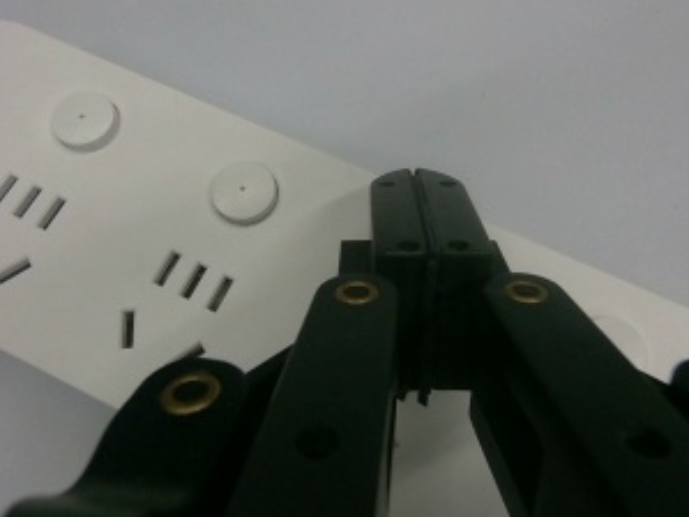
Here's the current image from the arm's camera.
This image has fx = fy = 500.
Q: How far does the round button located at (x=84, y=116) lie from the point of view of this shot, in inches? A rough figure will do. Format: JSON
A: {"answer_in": 5}
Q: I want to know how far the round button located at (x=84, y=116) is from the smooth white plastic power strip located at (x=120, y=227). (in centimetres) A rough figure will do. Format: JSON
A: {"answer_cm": 3}
